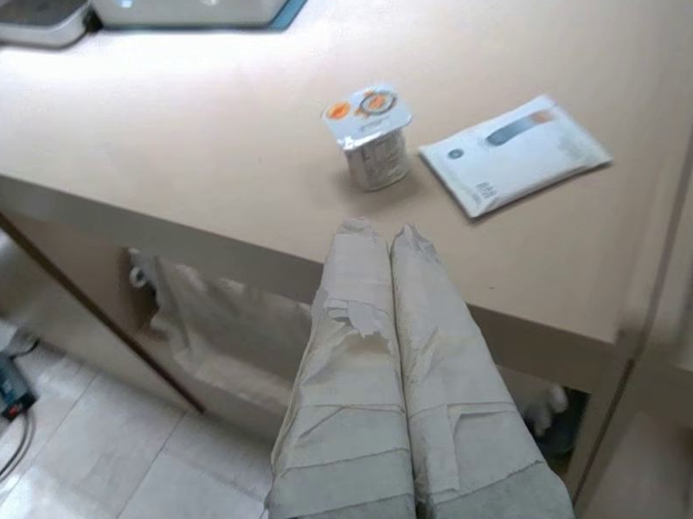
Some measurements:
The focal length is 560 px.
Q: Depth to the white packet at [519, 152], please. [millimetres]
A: 460 mm
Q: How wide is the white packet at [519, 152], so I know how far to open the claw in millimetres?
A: 123 mm
